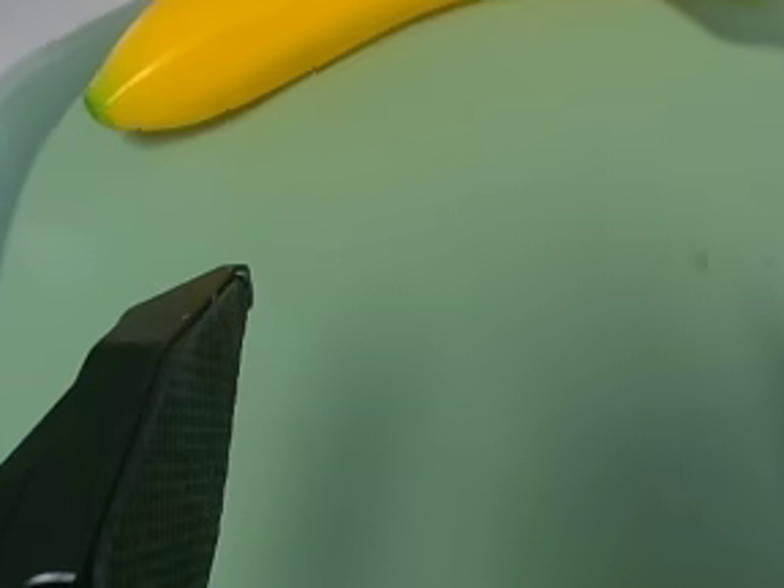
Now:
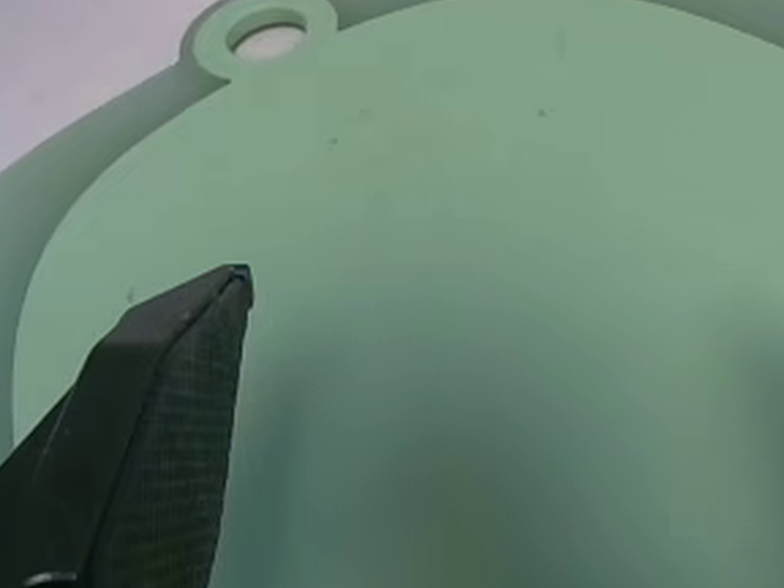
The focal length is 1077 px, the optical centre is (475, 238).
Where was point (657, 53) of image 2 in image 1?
[611, 27]
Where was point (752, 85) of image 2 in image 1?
[674, 67]
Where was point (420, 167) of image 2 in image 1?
[382, 90]
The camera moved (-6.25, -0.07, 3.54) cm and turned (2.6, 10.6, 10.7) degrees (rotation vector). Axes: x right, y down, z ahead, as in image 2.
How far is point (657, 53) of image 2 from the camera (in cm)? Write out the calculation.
Match in image 1: (611, 27)
Lens distortion: small
With the camera's turn undone = (611, 27) rotated by (-2.6, -10.6, -10.7) degrees = (375, 75)
Disparity in x = 375 - 657 = -282 px
Pixels from centre = 375 - 475 = -100 px
Depth = (focal length * move right - pixels from centre * move ahead) / disparity = (1077 * (-6.25) - (-100) * 3.54) / (-282) = (-6731.25 - (-354)) / (-282) = -6377.25 / (-282) = 22.6 cm
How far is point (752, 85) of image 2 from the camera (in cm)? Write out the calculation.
Match in image 1: (674, 67)
Lens distortion: small
With the camera's turn undone = (674, 67) rotated by (-2.6, -10.6, -10.7) degrees = (443, 104)
Disparity in x = 443 - 752 = -309 px
Pixels from centre = 443 - 475 = -32 px
Depth = (focal length * move right - pixels from centre * move ahead) / disparity = (1077 * (-6.25) - (-32) * 3.54) / (-309) = (-6731.25 - (-113.28)) / (-309) = -6617.97 / (-309) = 21.4 cm
